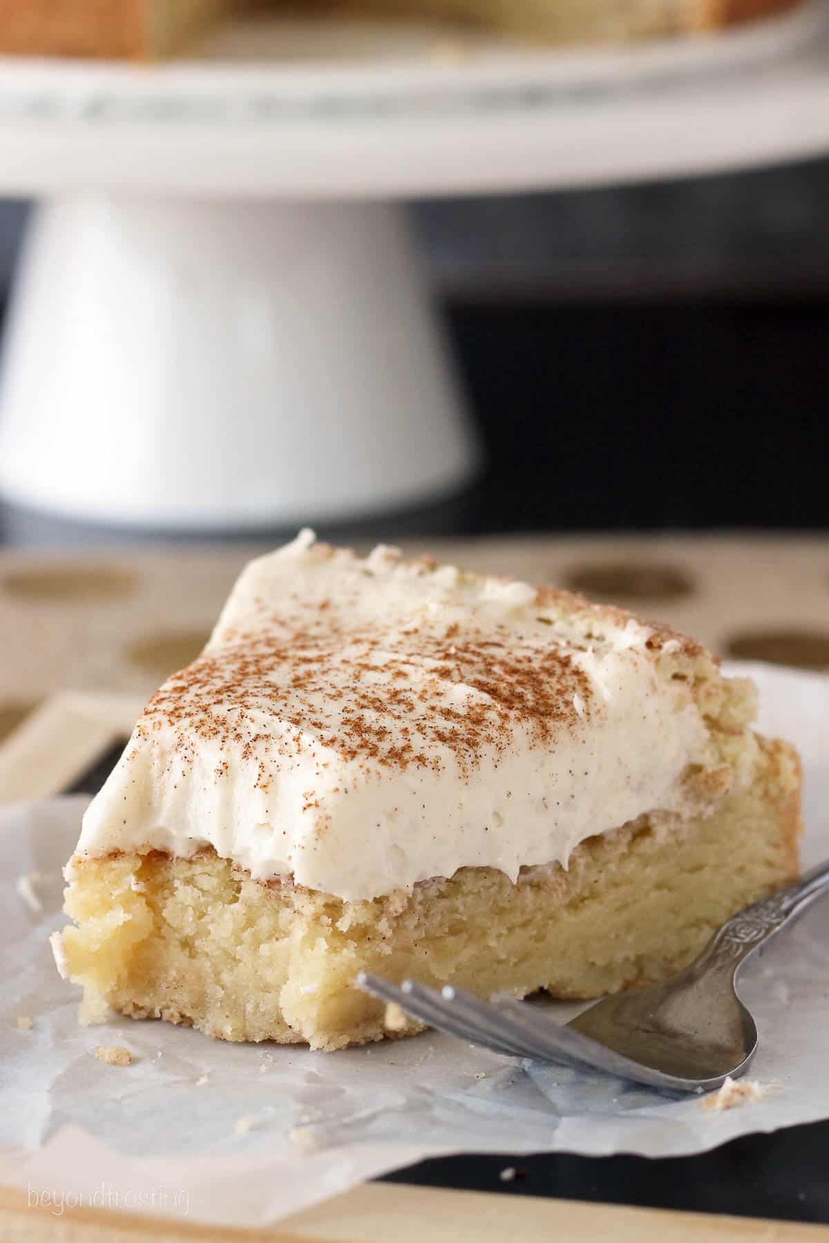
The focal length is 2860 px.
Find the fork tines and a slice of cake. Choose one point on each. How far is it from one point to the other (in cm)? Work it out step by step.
Fork tines: pixel (486, 1022), depth: about 33.9 cm
Slice of cake: pixel (421, 806), depth: about 36.0 cm
Gap across the image: about 2.5 cm
Depth gap = 36.0 - 33.9 = 2.1 cm
Straight-line distance = sqrt(gap across the image^2 + depth gap^2) = sqrt(2.5^2 + 2.1^2) = 3.3 cm
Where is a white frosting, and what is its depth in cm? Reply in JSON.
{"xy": [401, 726], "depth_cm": 36.6}
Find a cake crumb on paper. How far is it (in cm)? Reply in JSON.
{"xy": [736, 1094], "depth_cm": 34.7}
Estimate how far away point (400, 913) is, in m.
0.362
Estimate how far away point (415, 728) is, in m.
0.366
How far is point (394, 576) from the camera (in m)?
0.420
